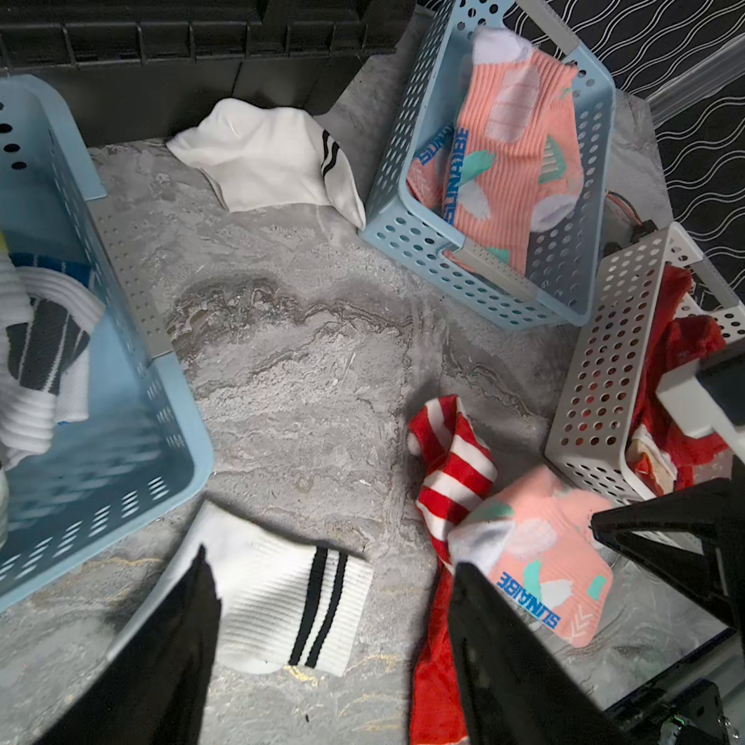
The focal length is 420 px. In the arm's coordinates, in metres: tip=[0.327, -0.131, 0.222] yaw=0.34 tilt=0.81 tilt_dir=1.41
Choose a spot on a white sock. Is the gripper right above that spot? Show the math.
White sock: at (267, 156)
Where the gripper would land: (194, 502)
Gap right in the picture ≈ 0.039 m
Gap up in the picture ≈ 0.248 m
Picture right, in the arm's axes = (cos(yaw), sin(yaw)) = (cos(0.34), sin(0.34)) = (0.943, 0.333)
Picture up, in the arm's axes = (-sin(yaw), cos(yaw)) = (-0.333, 0.943)
Move = gap right × picture right + gap up × picture up = 0.039 × (0.943, 0.333) + 0.248 × (-0.333, 0.943) = (-0.046, 0.247) m
Target = tip + move = (0.327, -0.131) + (-0.046, 0.247) = (0.281, 0.116) m
Length of the move = √((-0.046)² + 0.247²) = 0.251 m
Lined up (within 0.02 m)? 0.251 ≥ 0.02, so no
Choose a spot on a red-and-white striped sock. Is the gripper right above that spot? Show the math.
Red-and-white striped sock: at (441, 438)
Where the gripper would land: (194, 502)
Gap right in the picture ≈ 0.195 m
Gap up in the picture ≈ 0.040 m
Picture right, in the arm's axes = (cos(yaw), sin(yaw)) = (cos(0.34), sin(0.34)) = (0.943, 0.333)
Picture up, in the arm's axes = (-sin(yaw), cos(yaw)) = (-0.333, 0.943)
Move = gap right × picture right + gap up × picture up = 0.195 × (0.943, 0.333) + 0.040 × (-0.333, 0.943) = (0.171, 0.103) m
Target = tip + move = (0.327, -0.131) + (0.171, 0.103) = (0.498, -0.028) m
Length of the move = √(0.171² + 0.103²) = 0.200 m
Lined up (within 0.02 m)? 0.200 ≥ 0.02, so no
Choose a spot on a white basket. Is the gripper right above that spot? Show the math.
White basket: at (590, 428)
Where the gripper would land: (194, 502)
Gap right in the picture ≈ 0.348 m
Gap up in the picture ≈ 0.050 m
Picture right, in the arm's axes = (cos(yaw), sin(yaw)) = (cos(0.34), sin(0.34)) = (0.943, 0.333)
Picture up, in the arm's axes = (-sin(yaw), cos(yaw)) = (-0.333, 0.943)
Move = gap right × picture right + gap up × picture up = 0.348 × (0.943, 0.333) + 0.050 × (-0.333, 0.943) = (0.312, 0.163) m
Target = tip + move = (0.327, -0.131) + (0.312, 0.163) = (0.639, 0.032) m
Length of the move = √(0.312² + 0.163²) = 0.352 m
Lined up (within 0.02 m)? 0.352 ≥ 0.02, so no
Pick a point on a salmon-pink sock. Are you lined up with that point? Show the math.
Salmon-pink sock: at (516, 174)
Where the gripper would land: (194, 502)
Gap right in the picture ≈ 0.250 m
Gap up in the picture ≈ 0.258 m
Picture right, in the arm's axes = (cos(yaw), sin(yaw)) = (cos(0.34), sin(0.34)) = (0.943, 0.333)
Picture up, in the arm's axes = (-sin(yaw), cos(yaw)) = (-0.333, 0.943)
Move = gap right × picture right + gap up × picture up = 0.250 × (0.943, 0.333) + 0.258 × (-0.333, 0.943) = (0.150, 0.327) m
Target = tip + move = (0.327, -0.131) + (0.150, 0.327) = (0.477, 0.196) m
Length of the move = √(0.150² + 0.327²) = 0.360 m
Lined up (within 0.02 m)? 0.360 ≥ 0.02, so no
